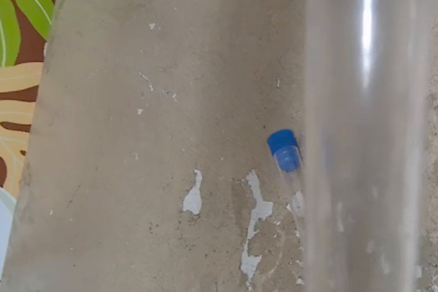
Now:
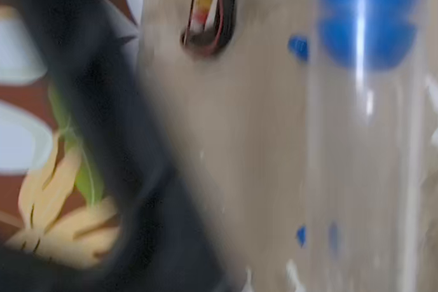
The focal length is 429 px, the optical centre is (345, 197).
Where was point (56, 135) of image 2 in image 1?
out of view
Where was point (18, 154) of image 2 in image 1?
out of view
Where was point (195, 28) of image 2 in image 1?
out of view
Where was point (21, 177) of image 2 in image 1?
out of view
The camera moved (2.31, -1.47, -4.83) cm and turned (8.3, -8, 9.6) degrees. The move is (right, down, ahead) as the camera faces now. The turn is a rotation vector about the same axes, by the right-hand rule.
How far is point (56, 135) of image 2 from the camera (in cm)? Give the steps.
Match in image 1: out of view, so can't triangulate
Depth: about 57.5 cm
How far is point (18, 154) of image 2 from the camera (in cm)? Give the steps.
Match in image 1: out of view, so can't triangulate
Depth: about 54.2 cm
